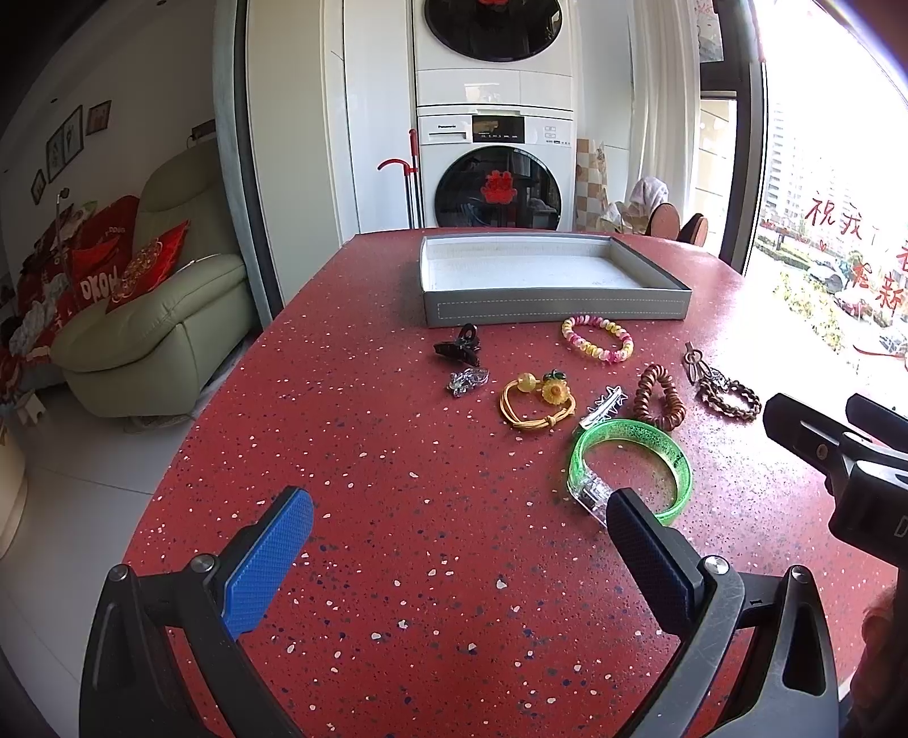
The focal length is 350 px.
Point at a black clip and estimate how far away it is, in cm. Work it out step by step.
Position in the image: (461, 349)
Opposite edges: (455, 359), (467, 323)
Apparent span = sqrt((467 - 455)^2 + (359 - 323)^2) = 38 px
Actual span ≈ 3.0 cm
Depth = focal length * actual span / apparent span = 350 * 3.0 / 38 = 27.6 cm
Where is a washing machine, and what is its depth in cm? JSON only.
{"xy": [493, 170], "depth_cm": 111.7}
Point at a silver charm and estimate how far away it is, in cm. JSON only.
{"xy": [610, 403], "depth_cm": 22.1}
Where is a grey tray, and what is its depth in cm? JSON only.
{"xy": [483, 277], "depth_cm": 40.4}
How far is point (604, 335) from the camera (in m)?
0.30
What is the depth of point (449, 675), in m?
0.11
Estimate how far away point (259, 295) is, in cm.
109.4
